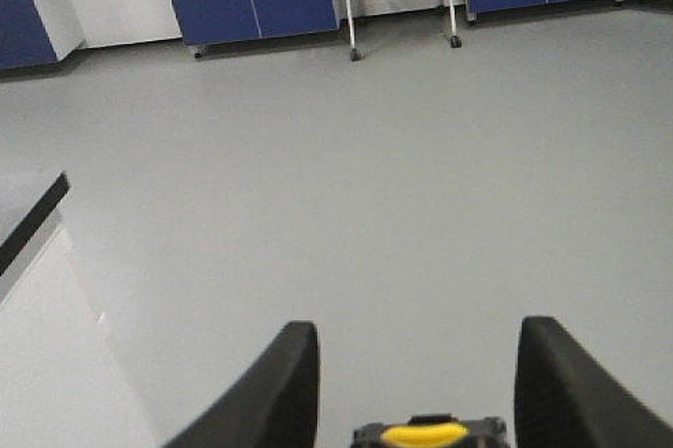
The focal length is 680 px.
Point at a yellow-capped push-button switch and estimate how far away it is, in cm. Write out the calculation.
Pixel: (407, 437)
Edges: (382, 439), (466, 434)
Size in pixels = sqrt((466 - 382)^2 + (439 - 434)^2) = 84 px
Actual size: about 1.6 cm
Depth = focal length * actual size / size in pixels = 680 * 1.6 / 84 = 13.0 cm
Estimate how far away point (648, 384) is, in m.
1.402
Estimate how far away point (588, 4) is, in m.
3.470
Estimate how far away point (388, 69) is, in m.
3.048
